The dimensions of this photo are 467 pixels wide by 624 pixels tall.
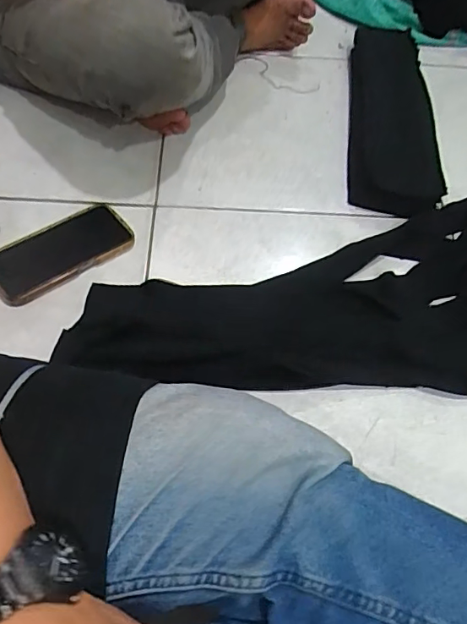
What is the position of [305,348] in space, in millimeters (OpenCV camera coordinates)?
(76, 39, 540)

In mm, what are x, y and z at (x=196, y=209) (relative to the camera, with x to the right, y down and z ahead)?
(-49, -134, 657)

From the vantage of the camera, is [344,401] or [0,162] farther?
[0,162]

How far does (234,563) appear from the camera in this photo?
28.7 cm

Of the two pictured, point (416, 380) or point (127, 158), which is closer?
point (416, 380)

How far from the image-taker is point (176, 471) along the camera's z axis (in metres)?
0.298

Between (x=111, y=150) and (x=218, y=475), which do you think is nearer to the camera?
(x=218, y=475)

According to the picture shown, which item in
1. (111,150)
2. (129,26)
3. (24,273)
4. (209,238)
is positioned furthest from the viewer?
(111,150)

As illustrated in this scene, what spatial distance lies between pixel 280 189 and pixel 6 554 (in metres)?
0.547

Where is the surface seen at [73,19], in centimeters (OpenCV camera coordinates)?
(-16.5, -30.2, 51.3)

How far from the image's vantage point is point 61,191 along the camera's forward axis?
65.5cm

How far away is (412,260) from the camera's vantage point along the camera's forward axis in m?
0.623

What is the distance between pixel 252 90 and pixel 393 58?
25.0 cm

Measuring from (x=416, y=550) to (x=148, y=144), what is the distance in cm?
59.6

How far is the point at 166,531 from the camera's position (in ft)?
0.955

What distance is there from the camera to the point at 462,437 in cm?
50.5

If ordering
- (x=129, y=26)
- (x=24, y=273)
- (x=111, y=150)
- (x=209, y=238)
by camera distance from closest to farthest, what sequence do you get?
(x=129, y=26) < (x=24, y=273) < (x=209, y=238) < (x=111, y=150)

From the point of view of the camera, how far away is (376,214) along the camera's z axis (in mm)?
668

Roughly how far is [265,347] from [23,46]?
1.499 feet

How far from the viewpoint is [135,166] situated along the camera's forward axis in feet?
2.233

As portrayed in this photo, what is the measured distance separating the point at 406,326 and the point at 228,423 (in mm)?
310

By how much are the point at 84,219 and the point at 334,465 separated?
1.429ft

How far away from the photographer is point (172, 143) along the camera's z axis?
711 millimetres
